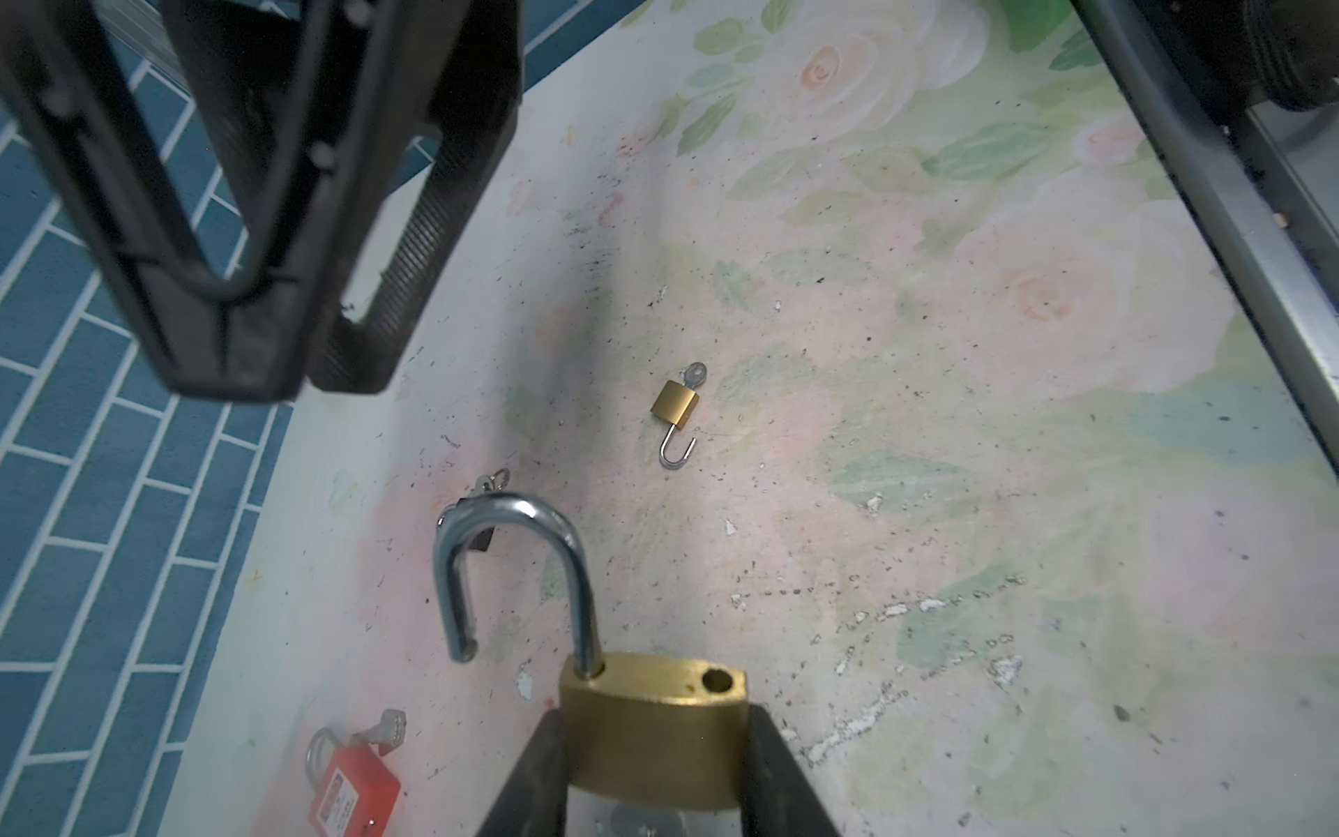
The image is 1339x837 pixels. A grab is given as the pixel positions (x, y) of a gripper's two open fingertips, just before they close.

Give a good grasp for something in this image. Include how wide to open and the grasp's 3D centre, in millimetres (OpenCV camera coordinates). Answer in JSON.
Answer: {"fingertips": [[645, 403], [698, 435]], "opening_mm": 42, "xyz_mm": [10, -19, 259]}

